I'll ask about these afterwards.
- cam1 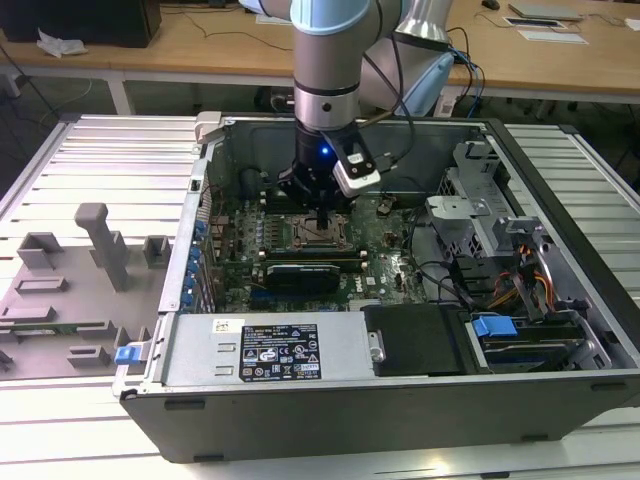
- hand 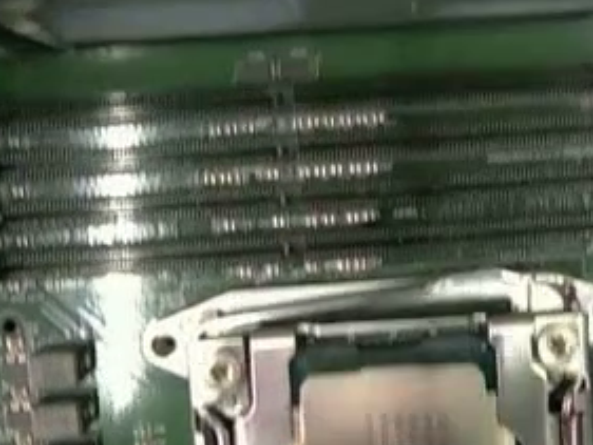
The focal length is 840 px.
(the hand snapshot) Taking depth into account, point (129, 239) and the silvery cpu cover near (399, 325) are 5.9 cm apart.
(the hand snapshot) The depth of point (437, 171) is 17.4 cm.
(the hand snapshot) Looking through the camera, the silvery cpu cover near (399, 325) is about 17.5 cm away.
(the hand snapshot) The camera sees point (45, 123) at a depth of 17.6 cm.
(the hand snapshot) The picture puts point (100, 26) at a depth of 17.0 cm.
